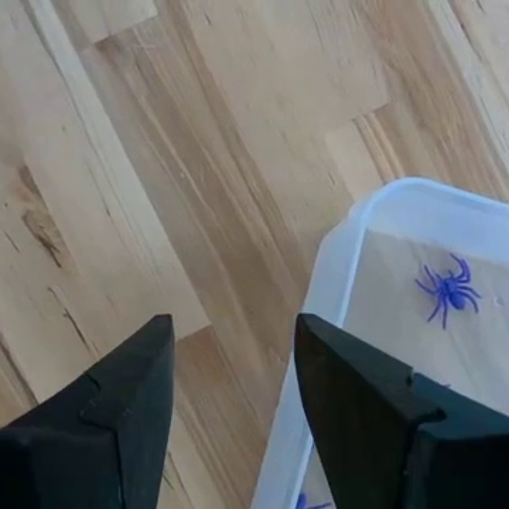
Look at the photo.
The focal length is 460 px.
What depth does the camera see the purple spider at pixel (451, 290) at in millimeters? Tell me briefly.
Answer: Close to 220 millimeters.
